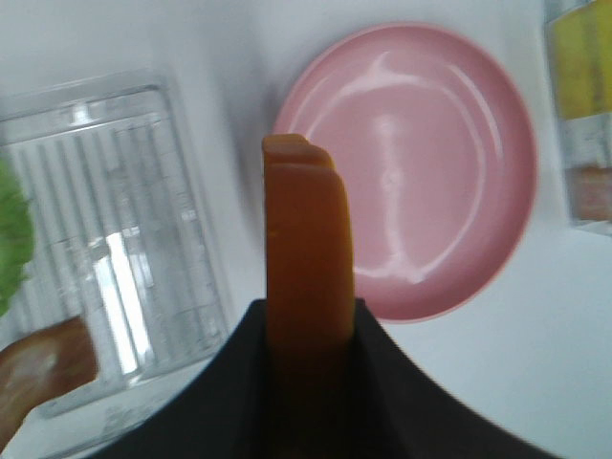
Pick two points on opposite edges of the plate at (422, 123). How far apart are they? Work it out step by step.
Actual size ≈ 20.5 cm
Opposite edges: (356, 34), (484, 285)
Size in pixels = sqrt((484 - 356)^2 + (285 - 34)^2) = 282 px
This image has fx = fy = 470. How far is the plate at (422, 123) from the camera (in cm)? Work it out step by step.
Distance = focal length * actual size / size in pixels = 470 * 20.5 / 282 = 34.2 cm
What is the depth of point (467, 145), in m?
0.371
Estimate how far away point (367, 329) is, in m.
0.099
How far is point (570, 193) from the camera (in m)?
0.404
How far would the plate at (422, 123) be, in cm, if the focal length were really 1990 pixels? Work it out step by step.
Distance = focal length * actual size / size in pixels = 1990 * 20.5 / 282 = 144.7 cm
